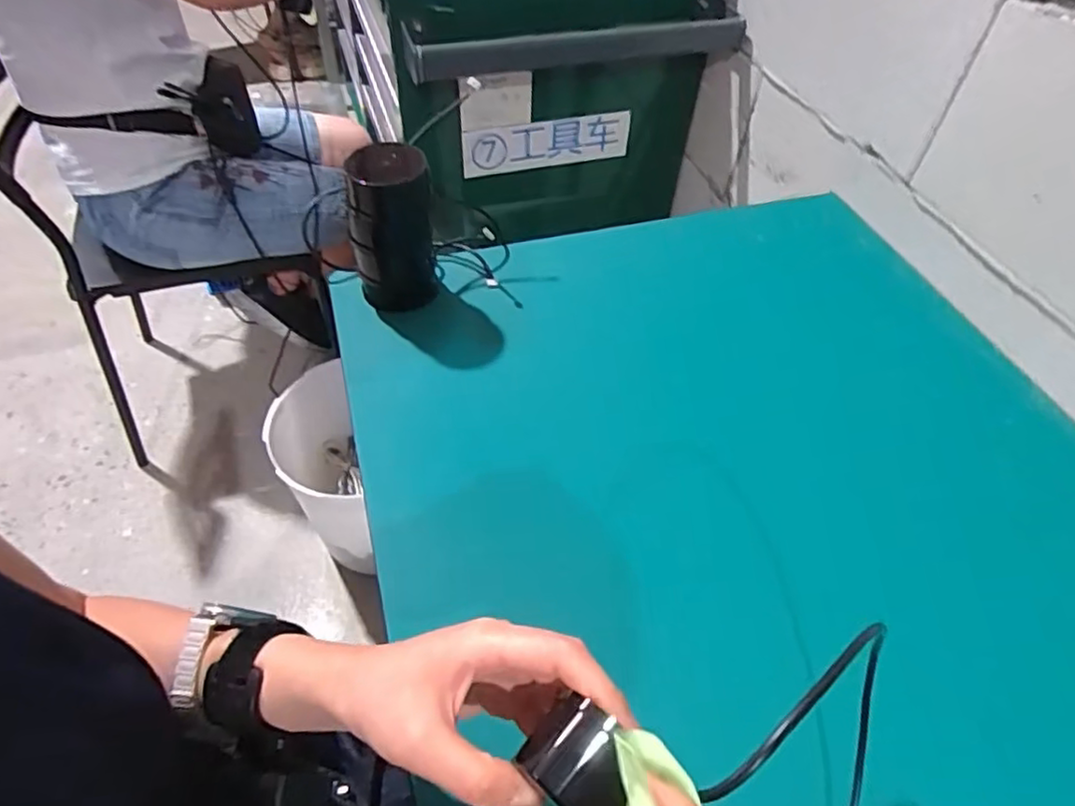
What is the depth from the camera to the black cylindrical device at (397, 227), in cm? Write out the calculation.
Opposite edges: (384, 142), (399, 312)
True size across the line of sight ≈ 15.9 cm
Apparent size = √((399 - 384)² + (312 - 142)²) = 171 px
Focal length ≈ 650 px
Distance from the camera = focal length × true size / apparent size = 650 × 15.9 / 171 = 60.4 cm
